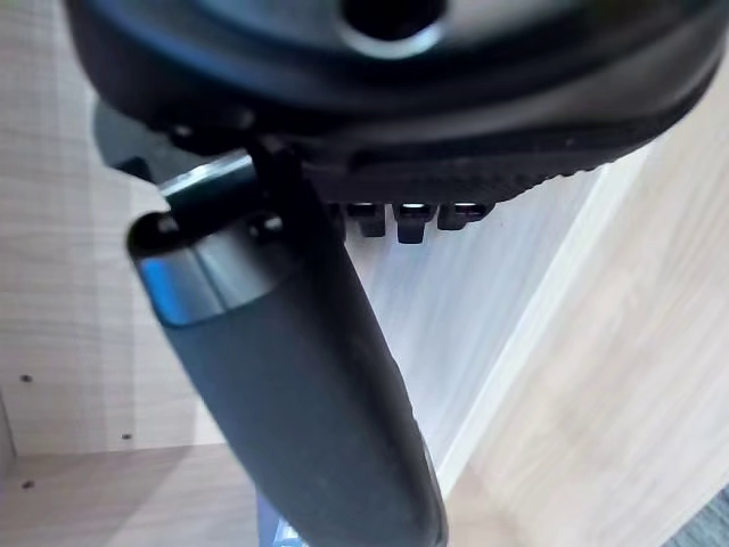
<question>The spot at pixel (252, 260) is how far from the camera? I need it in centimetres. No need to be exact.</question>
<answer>About 5 cm from the camera.</answer>
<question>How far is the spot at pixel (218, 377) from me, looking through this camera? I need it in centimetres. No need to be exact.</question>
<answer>It's about 6 cm away.</answer>
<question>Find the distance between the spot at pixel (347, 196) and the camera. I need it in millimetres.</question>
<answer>It's 78 mm away.</answer>
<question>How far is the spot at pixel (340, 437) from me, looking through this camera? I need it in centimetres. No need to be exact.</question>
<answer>Maybe 7 cm.</answer>
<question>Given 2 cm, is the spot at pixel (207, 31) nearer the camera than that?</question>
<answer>No.</answer>
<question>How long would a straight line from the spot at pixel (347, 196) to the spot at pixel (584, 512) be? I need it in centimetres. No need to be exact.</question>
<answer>64 cm</answer>
